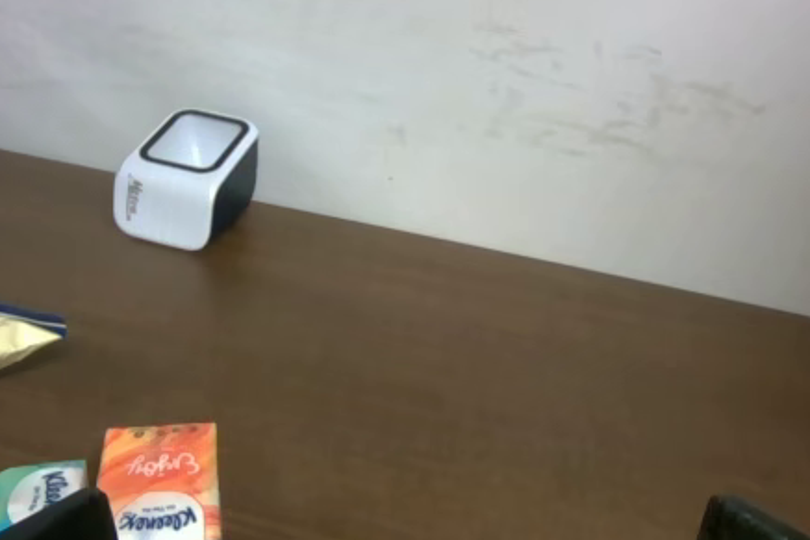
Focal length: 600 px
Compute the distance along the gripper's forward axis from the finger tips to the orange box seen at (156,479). 135 mm
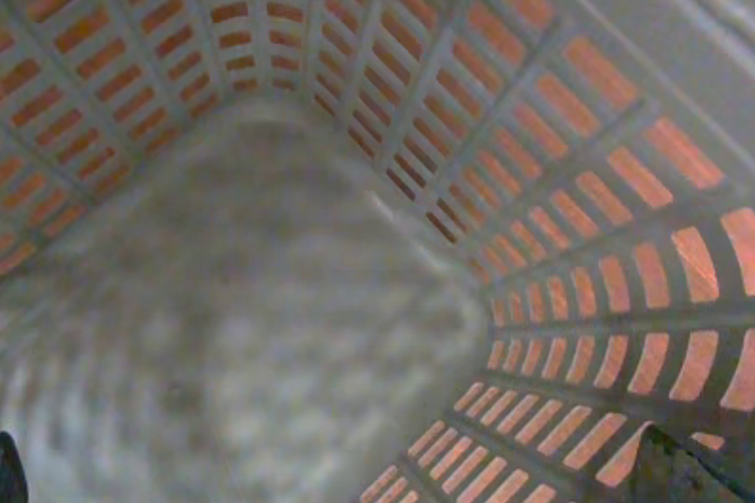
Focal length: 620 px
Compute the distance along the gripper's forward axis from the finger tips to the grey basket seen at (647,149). 115 mm
